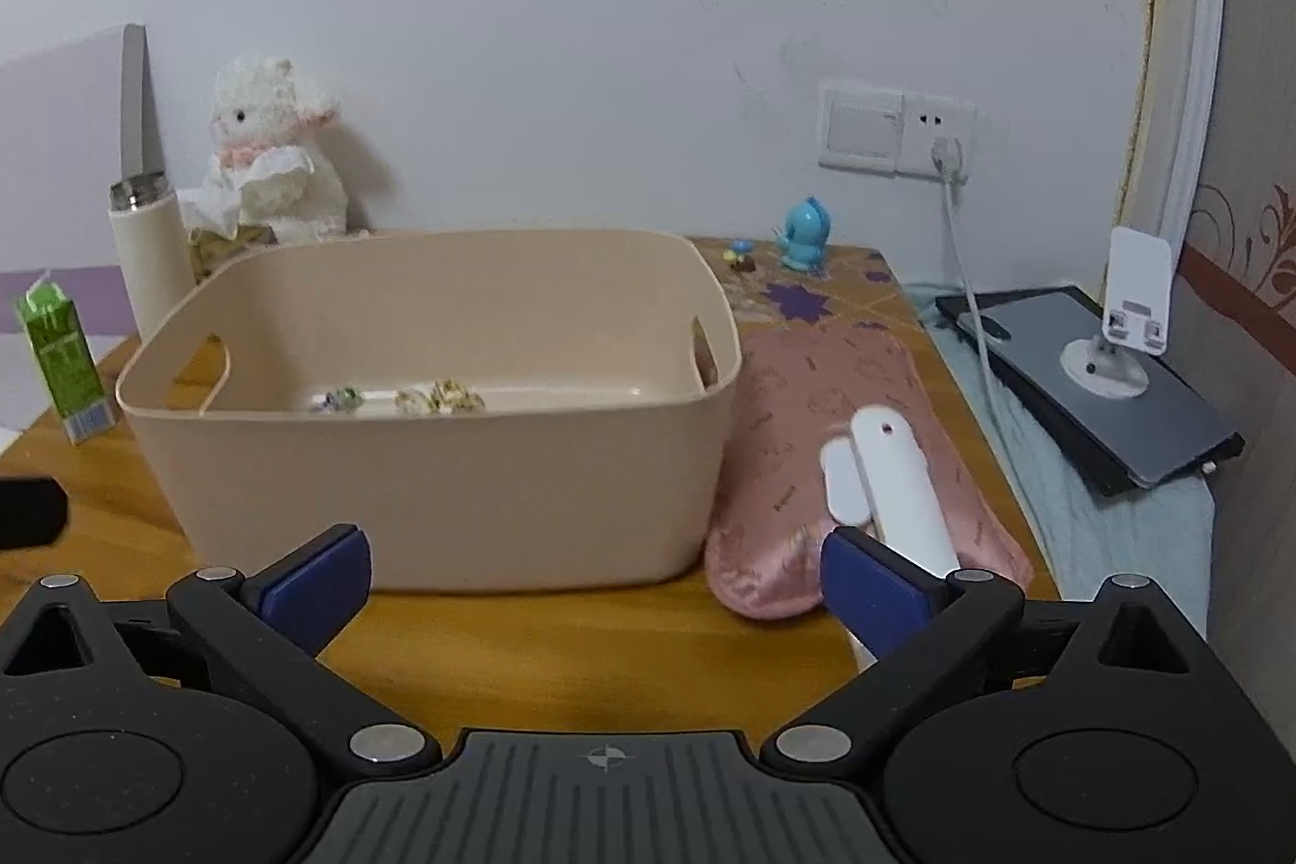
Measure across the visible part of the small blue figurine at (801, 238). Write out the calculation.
True size ≈ 7.4 cm
Edges: (795, 270), (811, 196)
Size in the image = √((811 - 795)² + (270 - 196)²) = 76 px
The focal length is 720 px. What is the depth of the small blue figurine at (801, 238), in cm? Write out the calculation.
Depth = focal length × true size / size in the image = 720 × 7.4 / 76 = 70.1 cm
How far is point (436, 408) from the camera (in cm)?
43.9
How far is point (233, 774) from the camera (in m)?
0.047
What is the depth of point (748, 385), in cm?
39.0
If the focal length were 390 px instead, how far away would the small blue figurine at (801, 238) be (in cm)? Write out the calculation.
Depth = focal length × true size / size in the image = 390 × 7.4 / 76 = 38.0 cm
